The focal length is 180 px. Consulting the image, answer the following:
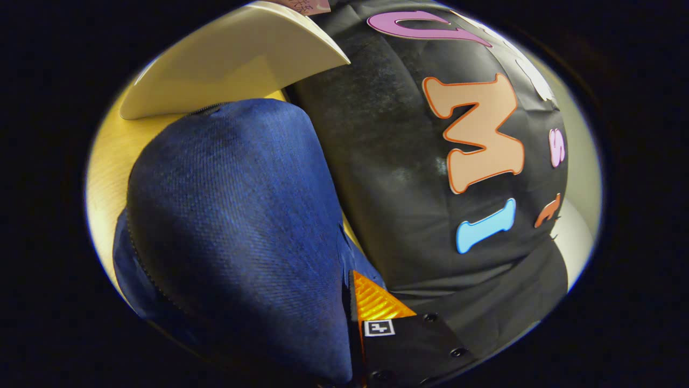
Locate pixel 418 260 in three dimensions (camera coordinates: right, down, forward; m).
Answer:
(0.259, 0.246, 0.539)

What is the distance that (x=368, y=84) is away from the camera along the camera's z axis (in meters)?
0.32

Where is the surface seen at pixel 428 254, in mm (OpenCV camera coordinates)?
(289, 217, 522)

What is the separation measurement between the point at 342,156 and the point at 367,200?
0.15 meters

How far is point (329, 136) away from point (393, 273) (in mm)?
577

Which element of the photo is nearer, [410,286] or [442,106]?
[442,106]

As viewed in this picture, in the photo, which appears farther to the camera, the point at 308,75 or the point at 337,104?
the point at 337,104

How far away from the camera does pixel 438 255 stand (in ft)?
1.71

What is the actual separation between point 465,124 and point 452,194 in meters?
0.22

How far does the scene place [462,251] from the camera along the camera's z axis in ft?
1.67

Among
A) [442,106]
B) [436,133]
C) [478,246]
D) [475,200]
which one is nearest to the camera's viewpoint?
[442,106]

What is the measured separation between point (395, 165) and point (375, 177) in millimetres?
62

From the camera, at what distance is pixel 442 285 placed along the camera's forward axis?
0.60m

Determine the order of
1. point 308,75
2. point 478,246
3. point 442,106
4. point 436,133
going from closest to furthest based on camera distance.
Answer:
point 308,75 → point 442,106 → point 436,133 → point 478,246

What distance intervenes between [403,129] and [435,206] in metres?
0.25

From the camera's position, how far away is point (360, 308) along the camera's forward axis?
0.08m

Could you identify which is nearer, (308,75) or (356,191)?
(308,75)

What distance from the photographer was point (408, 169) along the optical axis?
1.311 feet

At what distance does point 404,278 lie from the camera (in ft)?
1.96

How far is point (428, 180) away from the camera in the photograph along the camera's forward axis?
15.90 inches

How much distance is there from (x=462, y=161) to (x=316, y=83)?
1.427 feet

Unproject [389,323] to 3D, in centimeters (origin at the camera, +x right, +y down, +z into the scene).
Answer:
(2.2, 6.9, 6.1)

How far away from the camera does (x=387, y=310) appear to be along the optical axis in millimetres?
81
